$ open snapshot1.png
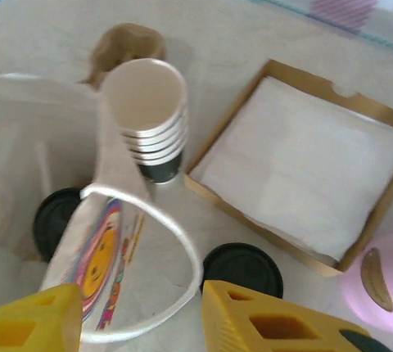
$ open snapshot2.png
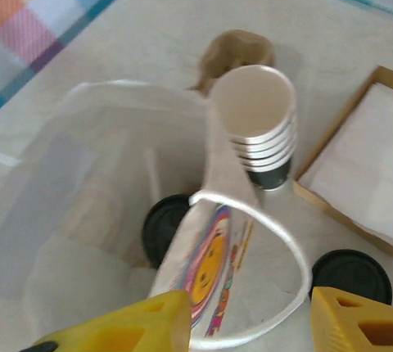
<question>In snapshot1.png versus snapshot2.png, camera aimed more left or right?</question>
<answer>right</answer>
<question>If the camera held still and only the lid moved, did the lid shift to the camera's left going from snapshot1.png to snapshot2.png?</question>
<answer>no</answer>
